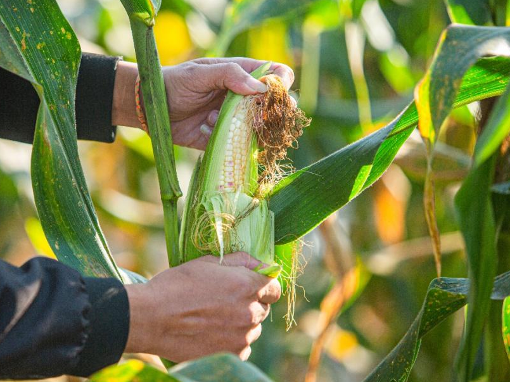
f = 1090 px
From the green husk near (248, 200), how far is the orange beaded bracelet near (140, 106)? 0.179 m
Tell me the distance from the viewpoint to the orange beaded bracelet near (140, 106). 1.145 m
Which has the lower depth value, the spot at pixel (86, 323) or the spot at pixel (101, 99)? the spot at pixel (86, 323)
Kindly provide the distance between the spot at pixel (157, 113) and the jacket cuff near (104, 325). 0.223 m
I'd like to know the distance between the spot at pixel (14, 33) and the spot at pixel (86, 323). 0.303 m
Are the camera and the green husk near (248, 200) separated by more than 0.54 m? yes
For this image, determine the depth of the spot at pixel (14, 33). 1.038 m
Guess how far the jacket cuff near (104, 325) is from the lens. 0.914 m
